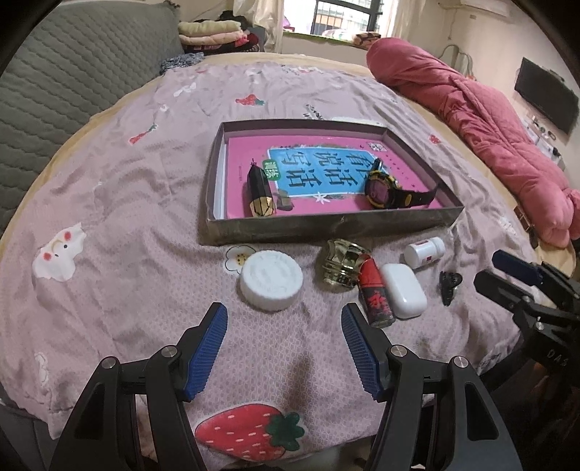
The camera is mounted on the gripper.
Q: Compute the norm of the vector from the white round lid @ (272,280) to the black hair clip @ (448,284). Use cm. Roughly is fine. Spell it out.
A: eighteen centimetres
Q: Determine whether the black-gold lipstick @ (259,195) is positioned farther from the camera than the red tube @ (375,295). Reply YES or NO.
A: YES
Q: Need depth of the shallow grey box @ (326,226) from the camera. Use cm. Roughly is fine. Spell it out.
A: twenty centimetres
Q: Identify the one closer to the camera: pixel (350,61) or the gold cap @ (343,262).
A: the gold cap @ (343,262)
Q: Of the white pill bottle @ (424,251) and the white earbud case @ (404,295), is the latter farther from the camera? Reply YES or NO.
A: NO
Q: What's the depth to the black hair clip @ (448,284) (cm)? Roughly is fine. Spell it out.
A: nineteen centimetres
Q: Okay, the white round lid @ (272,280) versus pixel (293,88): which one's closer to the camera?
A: the white round lid @ (272,280)
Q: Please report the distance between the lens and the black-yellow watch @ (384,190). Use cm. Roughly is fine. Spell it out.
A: twenty-two centimetres
